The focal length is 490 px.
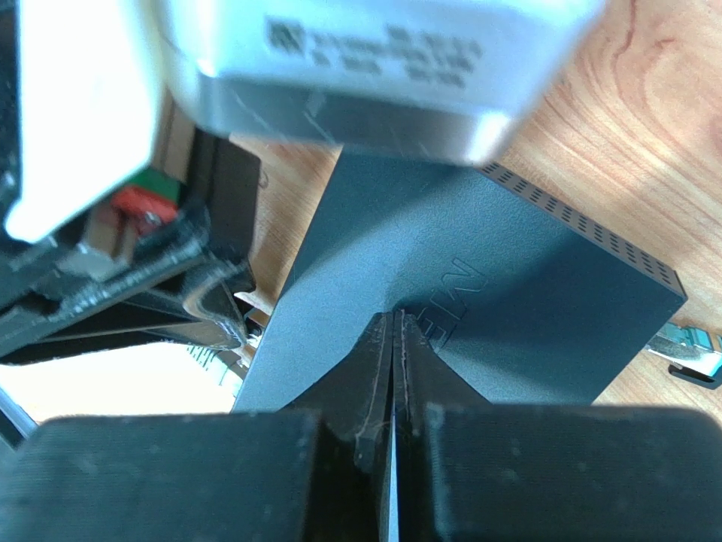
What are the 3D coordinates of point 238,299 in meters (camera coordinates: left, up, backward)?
(0.048, -0.011, -0.195)

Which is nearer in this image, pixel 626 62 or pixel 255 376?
pixel 626 62

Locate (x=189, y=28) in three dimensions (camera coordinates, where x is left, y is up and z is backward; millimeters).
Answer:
(18, 25, -51)

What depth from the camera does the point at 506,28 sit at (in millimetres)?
50

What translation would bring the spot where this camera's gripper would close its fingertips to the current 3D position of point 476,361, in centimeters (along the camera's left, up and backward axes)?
(-2.5, -1.0, 0.6)

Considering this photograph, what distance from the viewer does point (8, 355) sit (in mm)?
135

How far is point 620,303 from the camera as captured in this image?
12.2cm

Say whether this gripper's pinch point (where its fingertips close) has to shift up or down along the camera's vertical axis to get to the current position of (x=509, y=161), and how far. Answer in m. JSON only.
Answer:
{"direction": "up", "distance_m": 0.050}

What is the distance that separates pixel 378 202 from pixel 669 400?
111 millimetres

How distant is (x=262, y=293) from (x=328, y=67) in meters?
0.157

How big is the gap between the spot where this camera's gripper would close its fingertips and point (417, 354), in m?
0.043

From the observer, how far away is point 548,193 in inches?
5.63

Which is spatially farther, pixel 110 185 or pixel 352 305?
pixel 352 305

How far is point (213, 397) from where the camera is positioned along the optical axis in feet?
0.781

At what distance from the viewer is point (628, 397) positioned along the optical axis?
0.152m

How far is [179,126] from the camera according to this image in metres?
0.081

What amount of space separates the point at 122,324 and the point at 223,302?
0.027 metres

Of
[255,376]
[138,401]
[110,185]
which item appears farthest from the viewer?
[138,401]

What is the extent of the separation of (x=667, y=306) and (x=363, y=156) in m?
0.089

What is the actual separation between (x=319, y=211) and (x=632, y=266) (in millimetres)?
88

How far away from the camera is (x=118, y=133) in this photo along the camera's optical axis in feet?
0.240

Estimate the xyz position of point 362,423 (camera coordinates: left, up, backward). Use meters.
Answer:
(0.000, -0.022, -0.071)

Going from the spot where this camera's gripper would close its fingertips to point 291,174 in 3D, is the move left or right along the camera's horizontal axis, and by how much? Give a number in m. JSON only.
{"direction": "left", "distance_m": 0.035}

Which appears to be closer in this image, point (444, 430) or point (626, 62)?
point (444, 430)

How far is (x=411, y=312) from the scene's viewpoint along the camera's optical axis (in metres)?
0.147

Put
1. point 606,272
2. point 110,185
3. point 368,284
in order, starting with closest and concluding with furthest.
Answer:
1. point 110,185
2. point 606,272
3. point 368,284

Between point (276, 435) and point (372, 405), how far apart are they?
0.049m
